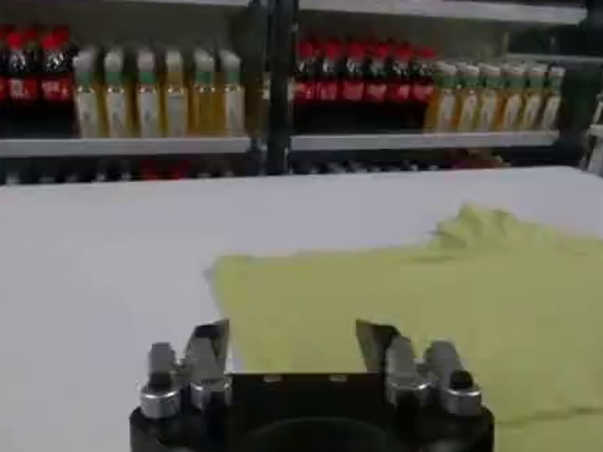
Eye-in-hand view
Q: If you stretched a string from the T-shirt seen at (475,306) straight to pixel (453,234), how long would it be?
A: 0.155 meters
Q: Estimate depth: the T-shirt seen at (475,306).
A: 0.442 meters
Q: Please compute the straight-line distance between pixel (2,113) and pixel (489,0).
A: 1.320 meters
Q: Which is the far one, pixel (2,113) or pixel (221,163)?
A: pixel (221,163)
Q: Please estimate how far pixel (403,77) lies from pixel (157,211).
A: 0.933 meters
